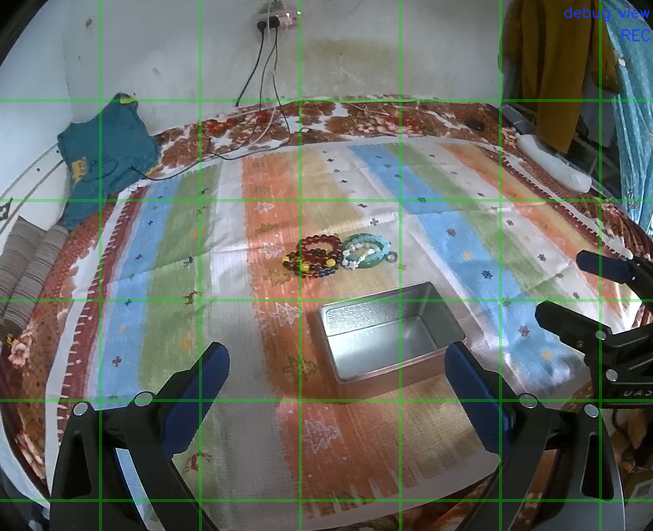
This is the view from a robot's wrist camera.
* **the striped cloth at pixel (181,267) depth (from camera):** 40 centimetres
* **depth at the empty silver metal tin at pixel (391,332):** 32 centimetres
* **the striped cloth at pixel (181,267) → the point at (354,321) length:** 30 centimetres
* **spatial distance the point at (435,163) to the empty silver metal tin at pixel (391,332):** 58 centimetres
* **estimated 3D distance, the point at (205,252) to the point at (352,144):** 56 centimetres
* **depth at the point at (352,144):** 76 centimetres
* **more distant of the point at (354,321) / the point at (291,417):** the point at (354,321)
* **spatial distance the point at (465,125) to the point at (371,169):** 67 centimetres
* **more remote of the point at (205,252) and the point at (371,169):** the point at (371,169)
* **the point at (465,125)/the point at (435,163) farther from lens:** the point at (465,125)
